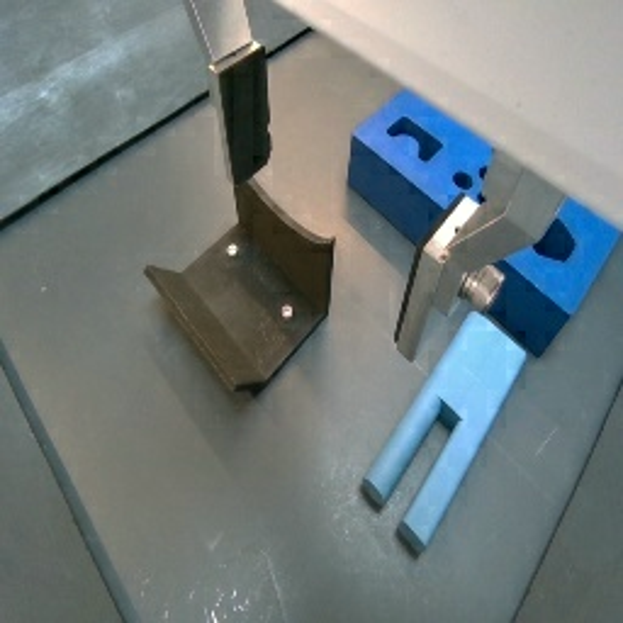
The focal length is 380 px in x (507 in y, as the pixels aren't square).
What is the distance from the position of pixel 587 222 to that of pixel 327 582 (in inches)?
12.29

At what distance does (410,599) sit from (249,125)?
239mm

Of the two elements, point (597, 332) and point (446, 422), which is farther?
point (597, 332)

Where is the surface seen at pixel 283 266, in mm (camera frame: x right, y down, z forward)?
(-19, -31, 352)

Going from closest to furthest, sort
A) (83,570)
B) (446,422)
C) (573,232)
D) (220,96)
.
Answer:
(220,96)
(83,570)
(446,422)
(573,232)

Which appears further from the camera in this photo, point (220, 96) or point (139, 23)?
point (139, 23)

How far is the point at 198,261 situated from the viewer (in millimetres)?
362

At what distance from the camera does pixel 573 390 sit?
0.314 meters

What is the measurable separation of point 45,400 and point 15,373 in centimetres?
3.7

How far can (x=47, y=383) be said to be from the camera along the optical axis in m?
0.313

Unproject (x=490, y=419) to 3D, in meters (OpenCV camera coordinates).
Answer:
(0.139, 0.061, 0.282)

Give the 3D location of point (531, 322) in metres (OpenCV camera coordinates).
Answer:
(0.190, 0.007, 0.315)

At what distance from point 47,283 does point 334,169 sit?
0.305 metres

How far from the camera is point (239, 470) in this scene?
11.15 inches

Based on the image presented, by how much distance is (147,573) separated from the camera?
25.3 cm

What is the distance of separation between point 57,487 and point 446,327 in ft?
1.058

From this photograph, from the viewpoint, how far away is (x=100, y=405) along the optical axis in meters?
0.305

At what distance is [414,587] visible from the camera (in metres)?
0.251

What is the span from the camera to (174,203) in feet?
1.329

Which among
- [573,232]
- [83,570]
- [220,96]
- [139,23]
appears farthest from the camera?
[139,23]

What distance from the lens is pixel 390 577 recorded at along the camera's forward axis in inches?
9.97

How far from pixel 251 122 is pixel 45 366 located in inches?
10.72

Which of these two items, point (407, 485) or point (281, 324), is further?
point (281, 324)
